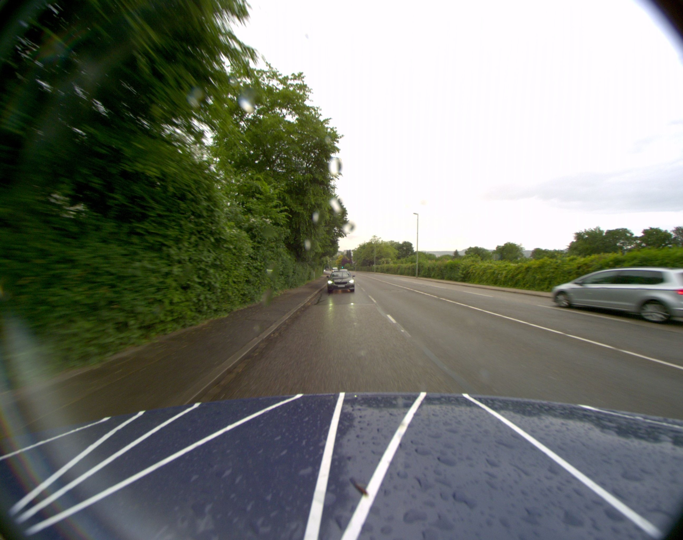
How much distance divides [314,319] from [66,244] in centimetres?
594

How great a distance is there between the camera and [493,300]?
1171cm

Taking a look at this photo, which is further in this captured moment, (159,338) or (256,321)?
(256,321)

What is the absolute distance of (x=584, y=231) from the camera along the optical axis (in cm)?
6836

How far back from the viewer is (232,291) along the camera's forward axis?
7.78m

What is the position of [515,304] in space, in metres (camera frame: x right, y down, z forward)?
(7.76, 1.43, 10.78)

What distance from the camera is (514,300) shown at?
1221 centimetres

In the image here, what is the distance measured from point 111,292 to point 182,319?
69.5 inches

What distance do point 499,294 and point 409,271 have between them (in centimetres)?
3196

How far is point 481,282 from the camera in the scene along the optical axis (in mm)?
23179

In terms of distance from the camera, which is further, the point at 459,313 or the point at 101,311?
the point at 459,313

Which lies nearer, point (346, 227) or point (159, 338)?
point (159, 338)

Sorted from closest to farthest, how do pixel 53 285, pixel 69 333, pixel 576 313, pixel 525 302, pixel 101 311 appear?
pixel 53 285, pixel 69 333, pixel 101 311, pixel 576 313, pixel 525 302

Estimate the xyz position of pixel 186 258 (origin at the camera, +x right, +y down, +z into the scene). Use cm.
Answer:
(-348, -33, 536)

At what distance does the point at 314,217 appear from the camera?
17216mm

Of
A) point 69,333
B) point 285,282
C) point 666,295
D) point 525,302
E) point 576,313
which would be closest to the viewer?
point 69,333

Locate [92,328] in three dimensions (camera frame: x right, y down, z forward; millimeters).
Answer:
(-3656, 818, 3505)

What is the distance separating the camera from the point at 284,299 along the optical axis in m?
12.7

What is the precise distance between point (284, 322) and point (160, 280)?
11.4 feet

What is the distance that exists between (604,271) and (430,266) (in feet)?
80.1

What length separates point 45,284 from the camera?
2884mm

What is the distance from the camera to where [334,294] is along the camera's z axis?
1595 cm

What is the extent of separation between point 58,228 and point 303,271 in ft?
55.1
